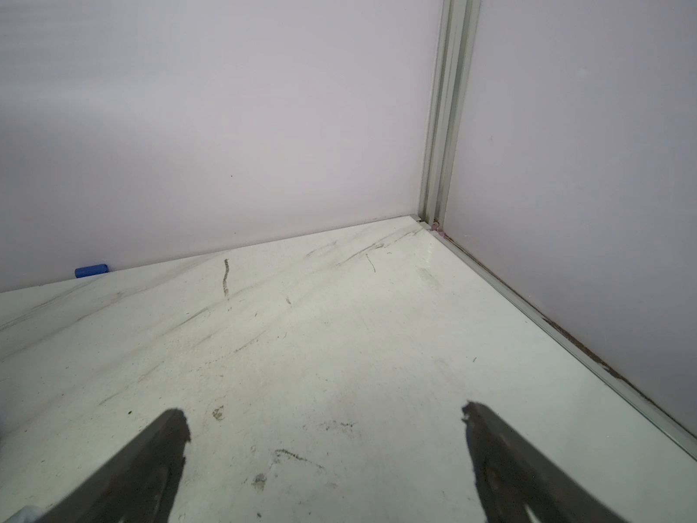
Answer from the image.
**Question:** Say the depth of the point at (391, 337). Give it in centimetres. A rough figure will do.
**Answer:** 27

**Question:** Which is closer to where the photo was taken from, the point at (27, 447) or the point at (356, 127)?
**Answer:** point at (27, 447)

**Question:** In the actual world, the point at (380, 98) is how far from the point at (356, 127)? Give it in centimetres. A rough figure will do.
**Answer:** 5

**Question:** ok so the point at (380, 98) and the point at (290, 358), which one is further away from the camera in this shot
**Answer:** point at (380, 98)

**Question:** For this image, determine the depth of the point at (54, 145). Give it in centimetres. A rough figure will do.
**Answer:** 29

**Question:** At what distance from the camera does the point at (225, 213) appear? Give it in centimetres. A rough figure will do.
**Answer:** 40

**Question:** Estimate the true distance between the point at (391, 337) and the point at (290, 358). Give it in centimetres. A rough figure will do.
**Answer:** 9

